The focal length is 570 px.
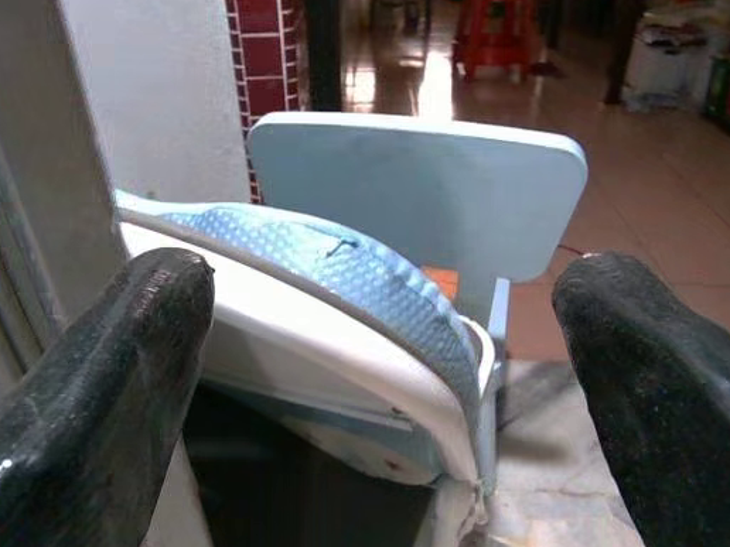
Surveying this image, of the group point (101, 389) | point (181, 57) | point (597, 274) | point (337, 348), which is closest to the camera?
point (101, 389)

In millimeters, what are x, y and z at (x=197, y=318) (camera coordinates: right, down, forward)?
(-28, 7, 94)

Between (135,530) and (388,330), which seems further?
(388,330)

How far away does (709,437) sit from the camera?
0.214 feet

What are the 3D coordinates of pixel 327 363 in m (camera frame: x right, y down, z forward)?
(-0.022, 0.051, 0.329)

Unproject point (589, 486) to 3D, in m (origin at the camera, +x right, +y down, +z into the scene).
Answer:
(0.348, 0.332, 0.918)

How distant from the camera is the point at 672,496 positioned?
0.238 ft

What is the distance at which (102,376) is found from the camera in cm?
6.5

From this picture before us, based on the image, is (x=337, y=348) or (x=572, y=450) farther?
(x=572, y=450)

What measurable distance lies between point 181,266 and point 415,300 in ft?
0.918

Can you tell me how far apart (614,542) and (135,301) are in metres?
0.961

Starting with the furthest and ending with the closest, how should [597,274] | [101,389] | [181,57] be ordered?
[181,57], [597,274], [101,389]

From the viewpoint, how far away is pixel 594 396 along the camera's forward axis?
90 mm

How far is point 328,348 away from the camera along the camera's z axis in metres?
0.327

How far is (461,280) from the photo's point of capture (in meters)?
0.753

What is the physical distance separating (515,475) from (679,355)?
0.937 meters

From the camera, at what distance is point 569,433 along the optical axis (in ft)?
3.223

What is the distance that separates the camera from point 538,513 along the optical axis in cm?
89.2

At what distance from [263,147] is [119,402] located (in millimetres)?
640

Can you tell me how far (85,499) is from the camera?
0.061 metres

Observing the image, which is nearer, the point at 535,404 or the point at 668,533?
the point at 668,533

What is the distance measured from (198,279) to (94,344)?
1.15 inches

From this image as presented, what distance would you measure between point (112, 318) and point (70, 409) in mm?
16
